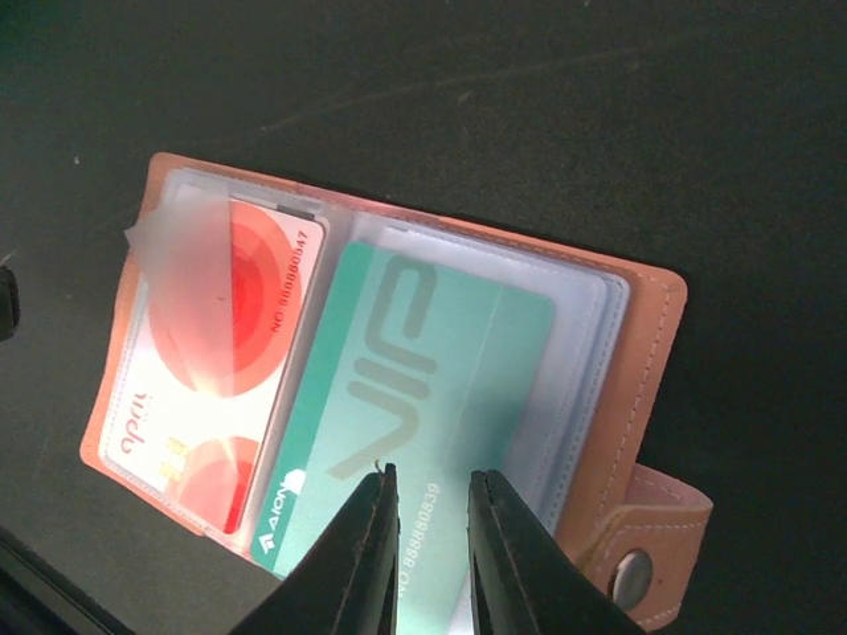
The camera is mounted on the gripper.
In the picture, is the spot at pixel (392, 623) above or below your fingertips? Below.
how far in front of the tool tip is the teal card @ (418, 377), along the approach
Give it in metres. Approximately 0.032 m.
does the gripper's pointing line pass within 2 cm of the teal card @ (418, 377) Yep.
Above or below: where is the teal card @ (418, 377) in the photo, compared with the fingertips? Above.
